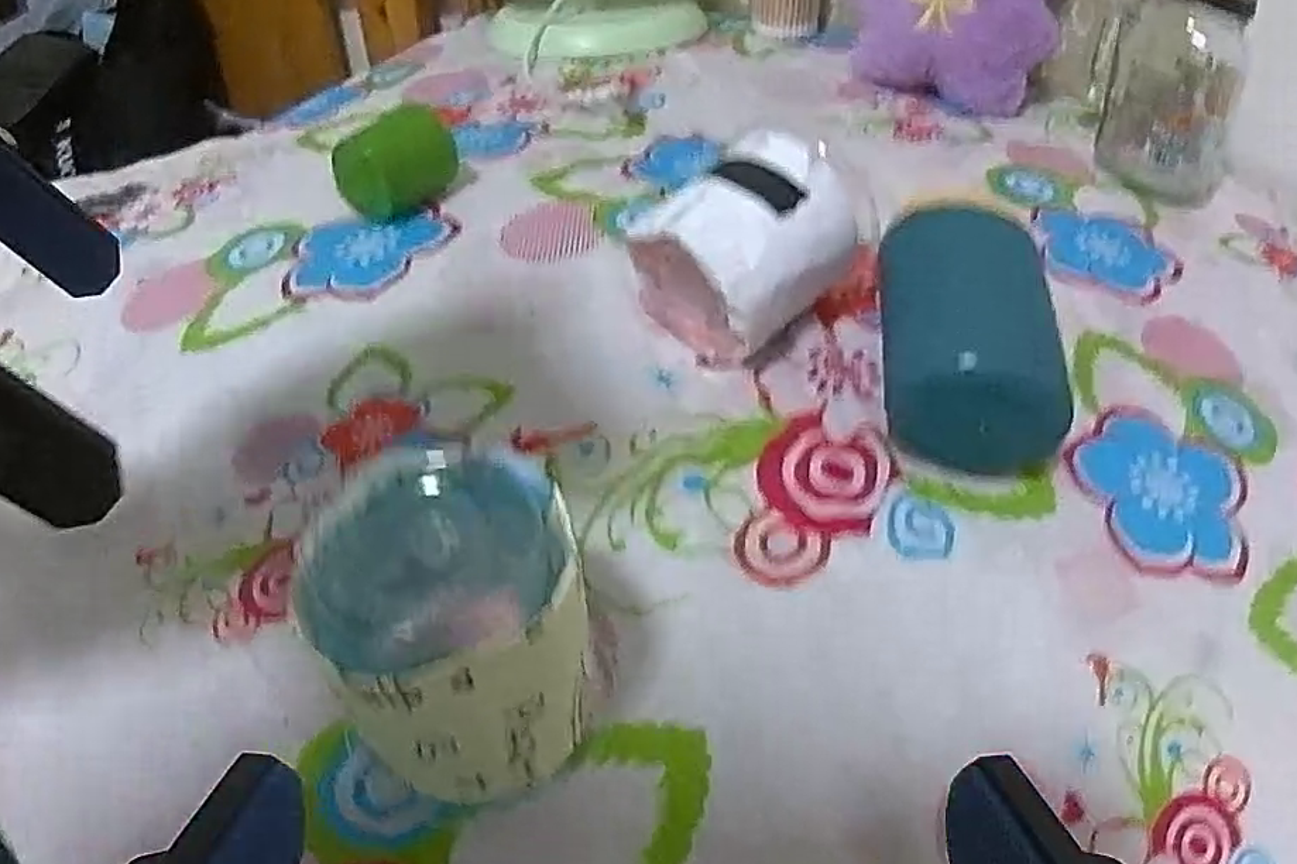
To list the teal cylinder seen at (x=968, y=350) after the cup seen at (x=442, y=619) when naming things across the image from one edge to the other, which edge, left or right, do you begin at?
Left.
If a pointer moved straight across the picture from right to left, would it pass the cup seen at (x=442, y=619) before the teal cylinder seen at (x=968, y=350)?
No.
Would a camera move just long enough to touch the teal cylinder seen at (x=968, y=350) be too short to touch the cup seen at (x=442, y=619)?
No.
